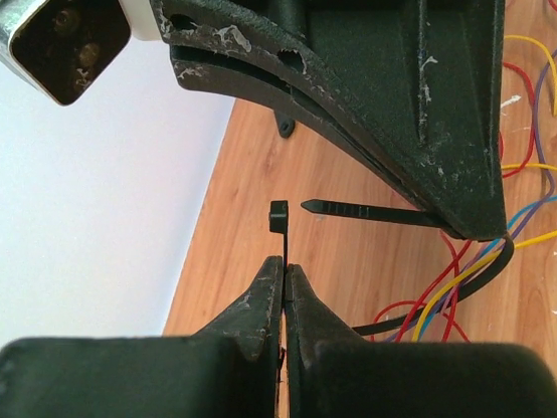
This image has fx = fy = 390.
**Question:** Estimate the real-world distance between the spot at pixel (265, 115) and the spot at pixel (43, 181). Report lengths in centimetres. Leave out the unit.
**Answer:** 28.4

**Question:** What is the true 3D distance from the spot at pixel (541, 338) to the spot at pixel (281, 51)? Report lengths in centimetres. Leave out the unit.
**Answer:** 18.1

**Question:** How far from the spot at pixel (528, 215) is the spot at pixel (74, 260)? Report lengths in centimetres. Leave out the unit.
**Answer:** 48.3

